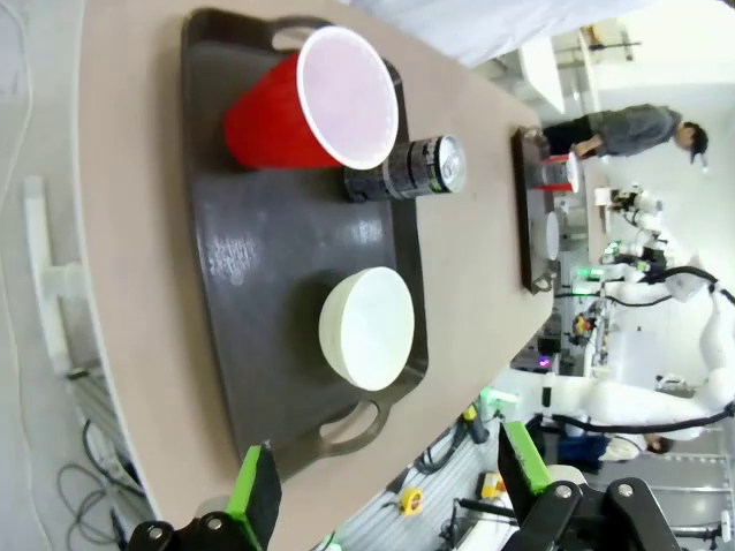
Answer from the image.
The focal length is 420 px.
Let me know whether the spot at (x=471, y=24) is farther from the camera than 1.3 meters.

no

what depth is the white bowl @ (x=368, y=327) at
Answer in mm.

about 365 millimeters

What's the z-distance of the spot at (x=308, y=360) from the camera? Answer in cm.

about 38 centimeters

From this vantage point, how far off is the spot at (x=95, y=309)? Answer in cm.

about 23 centimeters

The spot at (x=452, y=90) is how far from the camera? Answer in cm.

about 63 centimeters

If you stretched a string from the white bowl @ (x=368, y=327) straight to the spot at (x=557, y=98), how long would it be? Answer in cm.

about 153 centimeters

